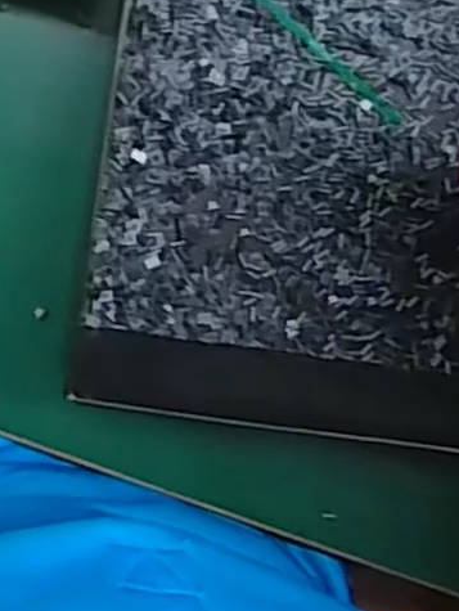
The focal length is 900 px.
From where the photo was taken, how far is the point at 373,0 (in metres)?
0.354

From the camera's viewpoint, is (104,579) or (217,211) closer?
(104,579)

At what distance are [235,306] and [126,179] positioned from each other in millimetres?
71

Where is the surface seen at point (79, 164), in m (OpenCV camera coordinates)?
(-0.059, -0.056, 0.348)

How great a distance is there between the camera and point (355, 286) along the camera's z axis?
1.265 ft

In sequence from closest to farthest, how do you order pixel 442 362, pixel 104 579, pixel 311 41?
1. pixel 104 579
2. pixel 311 41
3. pixel 442 362

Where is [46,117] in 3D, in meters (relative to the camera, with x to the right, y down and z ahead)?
(-0.072, -0.074, 0.346)

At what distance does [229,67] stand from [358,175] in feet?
0.230

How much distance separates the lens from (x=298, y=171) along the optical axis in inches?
14.50

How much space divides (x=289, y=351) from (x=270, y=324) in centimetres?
1.4

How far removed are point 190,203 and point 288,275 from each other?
52 mm

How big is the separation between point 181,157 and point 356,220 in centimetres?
7.8

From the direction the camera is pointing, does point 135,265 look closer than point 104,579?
No

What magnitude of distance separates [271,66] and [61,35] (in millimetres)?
85

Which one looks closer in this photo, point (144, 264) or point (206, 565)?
point (206, 565)

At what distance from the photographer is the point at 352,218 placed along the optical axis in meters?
0.378

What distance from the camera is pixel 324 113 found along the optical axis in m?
0.364

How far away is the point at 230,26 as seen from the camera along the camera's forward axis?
1.136 ft

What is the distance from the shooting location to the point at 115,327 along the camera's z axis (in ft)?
1.214

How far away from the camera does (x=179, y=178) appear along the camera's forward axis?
36.0cm

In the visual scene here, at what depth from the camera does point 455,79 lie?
0.368m

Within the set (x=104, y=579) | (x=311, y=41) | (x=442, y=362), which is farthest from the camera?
(x=442, y=362)

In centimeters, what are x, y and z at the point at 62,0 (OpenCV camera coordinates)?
(-6.4, -11.8, 33.3)
